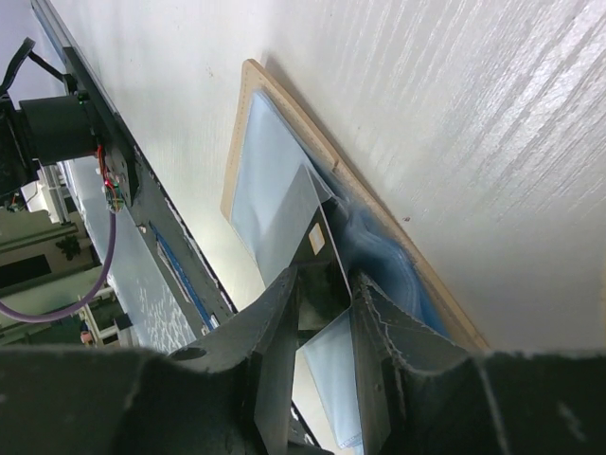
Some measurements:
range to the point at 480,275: 10.8 centimeters
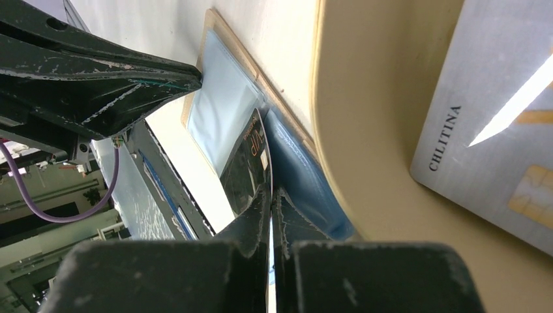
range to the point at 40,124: 17.4 centimeters
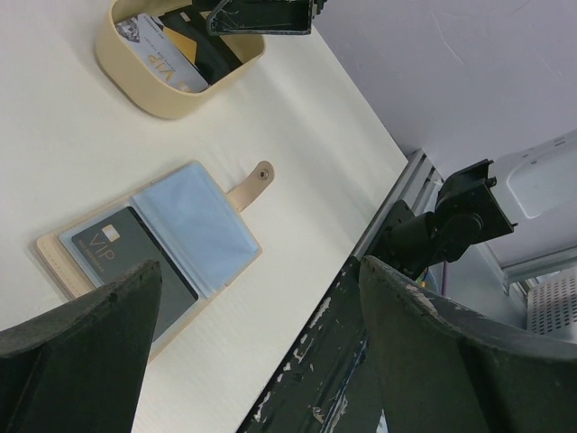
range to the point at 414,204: 62.8 centimeters
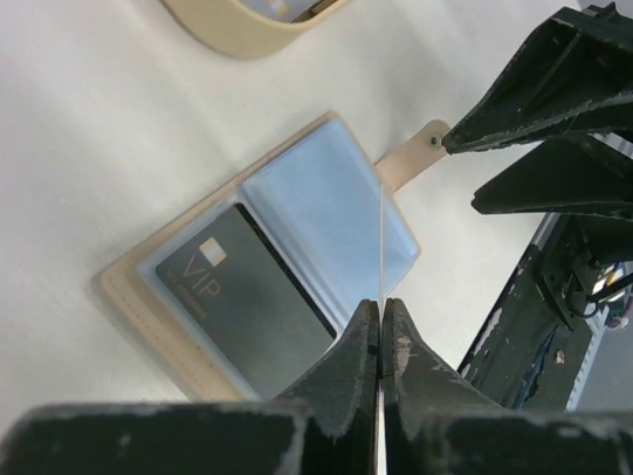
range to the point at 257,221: 24.8 centimeters
